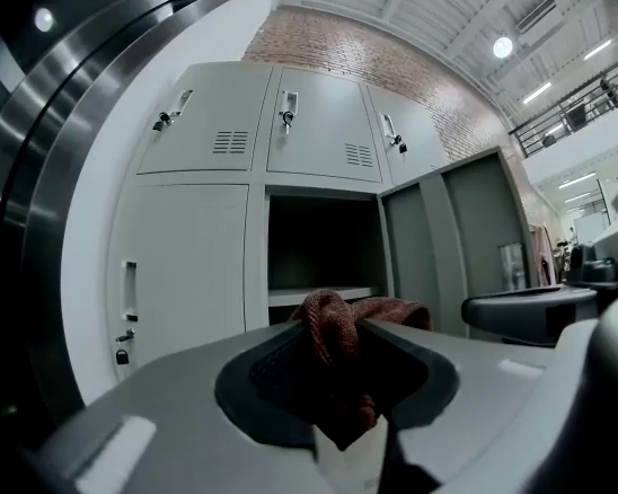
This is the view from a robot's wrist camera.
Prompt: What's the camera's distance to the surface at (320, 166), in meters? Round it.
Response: ~0.34 m.

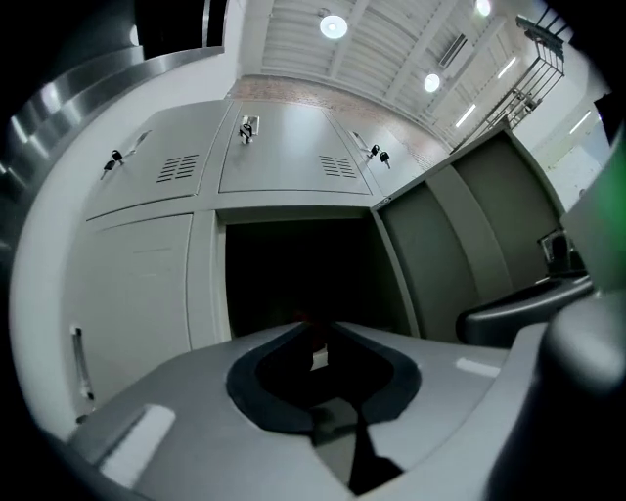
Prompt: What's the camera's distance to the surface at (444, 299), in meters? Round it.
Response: ~0.16 m.

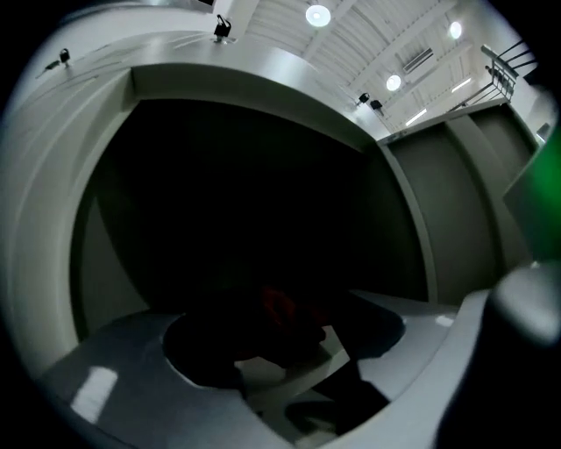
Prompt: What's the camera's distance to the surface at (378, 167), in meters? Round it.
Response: ~0.13 m.

